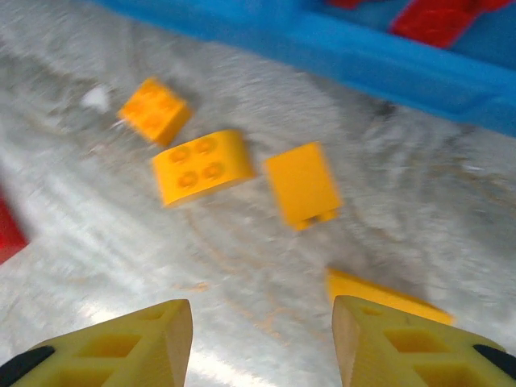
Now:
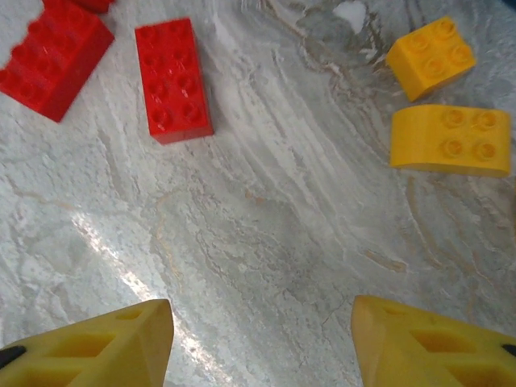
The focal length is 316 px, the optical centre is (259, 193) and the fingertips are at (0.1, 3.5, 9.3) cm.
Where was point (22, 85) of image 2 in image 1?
out of view
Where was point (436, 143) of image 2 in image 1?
[175, 181]
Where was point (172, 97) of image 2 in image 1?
out of view
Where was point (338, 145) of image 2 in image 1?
[124, 208]
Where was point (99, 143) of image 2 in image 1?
out of view
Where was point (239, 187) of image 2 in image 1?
[62, 277]
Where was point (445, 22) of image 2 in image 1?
[146, 83]
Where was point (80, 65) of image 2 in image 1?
out of view
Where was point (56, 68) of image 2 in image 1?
out of view
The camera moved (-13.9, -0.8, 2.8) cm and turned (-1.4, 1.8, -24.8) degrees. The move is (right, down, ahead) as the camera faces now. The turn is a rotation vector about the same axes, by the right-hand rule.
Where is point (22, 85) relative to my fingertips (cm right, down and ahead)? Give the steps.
Match in image 1: out of view, so can't triangulate
Estimated depth ≈ 16.9 cm
Right of the camera ≈ -12.8 cm
Down from the camera ≈ -5.9 cm
Offset = (right, down, depth) - fingertips = (-12.8, -5.9, 16.9) - (0.1, 3.5, 9.3) = (-12.9, -9.4, 7.6) cm
If I closed now, would that point be between the fingertips? no
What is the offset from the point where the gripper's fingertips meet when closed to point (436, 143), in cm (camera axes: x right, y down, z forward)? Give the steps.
Match in image 1: (175, 181)
Lens distortion: small
Corrected for the turn = (175, 181) rotated by (1.4, -1.8, 24.8) degrees = (179, 137)
Parallax in x = 179 - 436 = -257 px
Pixels from centre = 179 - 259 = -80 px
Depth = (focal length * move right - pixels from centre * move ahead) / parallax = (316 * (-13.9) - (-80) * 2.8) / (-257) = (-4392.4 - (-224)) / (-257) = -4168.4 / (-257) = 16.2 cm
Right of the camera = (x - centre x) * depth / focal length = (436 - 259) * 16.2 / 316 = 9.1 cm
Down from the camera = (y - centre y) * depth / focal length = (143 - 193) * 16.2 / 316 = -2.6 cm
Offset = (right, down, depth) - fingertips = (9.1, -2.6, 16.2) - (0.1, 3.5, 9.3) = (9.0, -6.1, 6.9) cm
If I closed now, would that point be between the fingertips? no
